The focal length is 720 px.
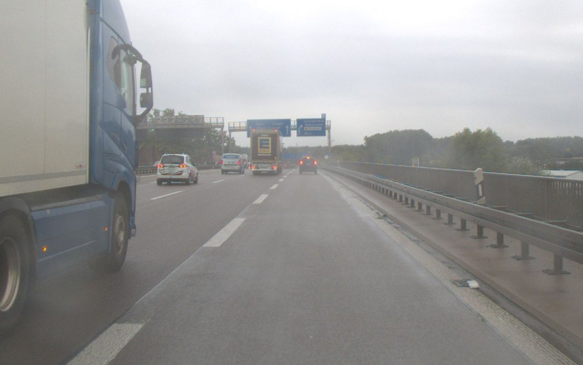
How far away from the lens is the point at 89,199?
8343 mm

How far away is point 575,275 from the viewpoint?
8.57 meters

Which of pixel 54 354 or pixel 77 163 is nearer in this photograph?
pixel 54 354

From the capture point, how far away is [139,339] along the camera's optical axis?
6.34 metres

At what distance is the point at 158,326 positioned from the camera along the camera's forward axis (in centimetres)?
677

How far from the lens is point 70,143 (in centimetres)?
780

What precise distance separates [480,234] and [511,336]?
6.59 metres

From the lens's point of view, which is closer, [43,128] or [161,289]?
[43,128]

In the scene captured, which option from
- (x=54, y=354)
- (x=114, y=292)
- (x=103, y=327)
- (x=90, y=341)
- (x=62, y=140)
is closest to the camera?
(x=54, y=354)

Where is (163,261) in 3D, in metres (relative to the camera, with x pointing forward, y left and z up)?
(10.87, 1.89, -1.11)

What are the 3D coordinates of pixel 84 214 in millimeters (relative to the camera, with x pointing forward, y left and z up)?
(8127, 2293, -337)

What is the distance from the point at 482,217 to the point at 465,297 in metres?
3.63

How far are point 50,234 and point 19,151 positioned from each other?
44.4 inches

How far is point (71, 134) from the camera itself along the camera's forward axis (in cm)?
773

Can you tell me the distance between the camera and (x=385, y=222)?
58.0 ft

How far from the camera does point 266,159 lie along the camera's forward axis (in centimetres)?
6478

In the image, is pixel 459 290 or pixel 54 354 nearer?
pixel 54 354

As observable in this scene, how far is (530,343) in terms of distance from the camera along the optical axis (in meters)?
6.05

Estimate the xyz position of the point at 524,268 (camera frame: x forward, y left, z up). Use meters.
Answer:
(9.34, -3.03, -1.07)

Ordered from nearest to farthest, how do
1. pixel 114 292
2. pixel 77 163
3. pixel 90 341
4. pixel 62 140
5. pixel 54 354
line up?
pixel 54 354 → pixel 90 341 → pixel 62 140 → pixel 77 163 → pixel 114 292

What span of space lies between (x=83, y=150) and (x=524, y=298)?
16.5 feet

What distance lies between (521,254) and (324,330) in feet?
16.3

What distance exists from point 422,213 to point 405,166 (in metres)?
10.7
